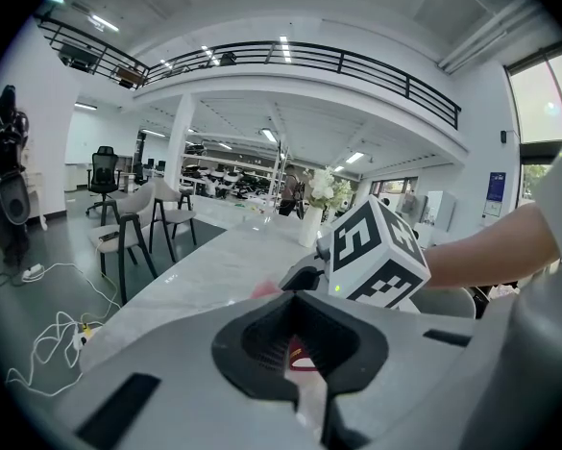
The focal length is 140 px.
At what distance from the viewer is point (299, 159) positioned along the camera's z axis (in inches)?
188.22

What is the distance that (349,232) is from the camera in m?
0.122

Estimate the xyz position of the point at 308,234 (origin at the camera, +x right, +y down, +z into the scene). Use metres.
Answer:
(0.115, 0.038, 0.591)

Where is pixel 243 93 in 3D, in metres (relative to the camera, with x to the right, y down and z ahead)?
(-0.683, -2.249, 1.954)

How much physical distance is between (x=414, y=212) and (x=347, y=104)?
2487mm

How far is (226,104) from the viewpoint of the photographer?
282.7 centimetres

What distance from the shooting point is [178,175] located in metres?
2.506

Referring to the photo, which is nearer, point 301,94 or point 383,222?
point 383,222

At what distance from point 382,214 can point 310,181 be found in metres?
0.458

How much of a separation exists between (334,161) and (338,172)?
0.411 metres

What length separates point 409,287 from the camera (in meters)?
0.085

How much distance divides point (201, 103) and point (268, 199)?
3327mm

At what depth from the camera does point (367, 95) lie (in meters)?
1.515

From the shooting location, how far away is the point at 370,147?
3196 millimetres

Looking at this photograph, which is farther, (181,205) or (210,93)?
(210,93)

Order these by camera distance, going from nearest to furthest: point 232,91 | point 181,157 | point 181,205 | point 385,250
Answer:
point 385,250, point 181,205, point 232,91, point 181,157

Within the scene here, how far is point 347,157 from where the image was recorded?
390.2 centimetres

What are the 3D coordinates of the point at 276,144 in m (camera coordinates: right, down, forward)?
(-0.088, -1.269, 2.119)

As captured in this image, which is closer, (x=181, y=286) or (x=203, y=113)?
(x=181, y=286)

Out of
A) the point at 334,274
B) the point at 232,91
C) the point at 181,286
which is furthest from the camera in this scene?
the point at 232,91

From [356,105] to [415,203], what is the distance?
7.622ft

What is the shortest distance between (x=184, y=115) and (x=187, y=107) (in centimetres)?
19.8

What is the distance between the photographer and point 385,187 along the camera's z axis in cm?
379.0
